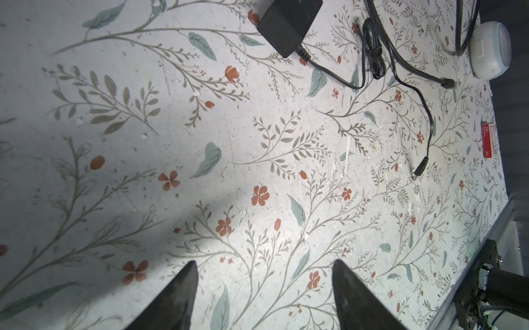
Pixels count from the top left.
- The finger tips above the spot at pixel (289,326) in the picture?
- yes
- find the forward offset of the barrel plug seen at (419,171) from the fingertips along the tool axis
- 166 mm
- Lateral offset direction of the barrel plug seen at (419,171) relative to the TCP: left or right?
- right
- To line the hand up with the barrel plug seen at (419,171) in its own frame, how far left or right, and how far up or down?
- right: 222 mm, then down: 37 mm
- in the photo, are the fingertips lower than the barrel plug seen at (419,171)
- yes
